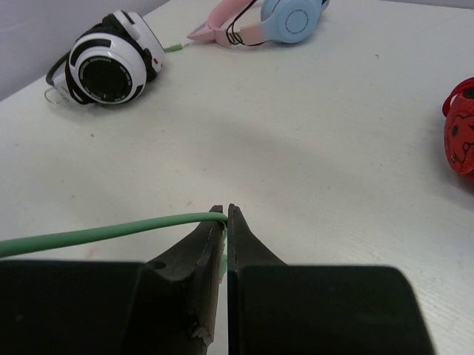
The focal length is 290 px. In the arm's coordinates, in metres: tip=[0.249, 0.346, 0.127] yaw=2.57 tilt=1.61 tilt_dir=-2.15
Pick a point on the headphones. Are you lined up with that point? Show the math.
Headphones: at (111, 62)
Going straight down, the gripper lands at: (253, 293)
Offset right in the picture: about -0.161 m
Offset up in the picture: about 0.269 m
Picture right, in the arm's axes = (cos(yaw), sin(yaw)) = (cos(2.57), sin(2.57)) = (-0.841, 0.541)
Picture up, in the arm's axes = (-sin(yaw), cos(yaw)) = (-0.541, -0.841)
Move = offset right * picture right + offset up * picture up = -0.161 * (-0.841, 0.541) + 0.269 * (-0.541, -0.841) = (-0.010, -0.313) m
Goal = tip + move = (0.249, 0.346) + (-0.010, -0.313) = (0.239, 0.033) m
Distance to move = sqrt((-0.010)^2 + (-0.313)^2) = 0.313 m
Lined up (within 0.02 m)? 0.313 >= 0.02, so no
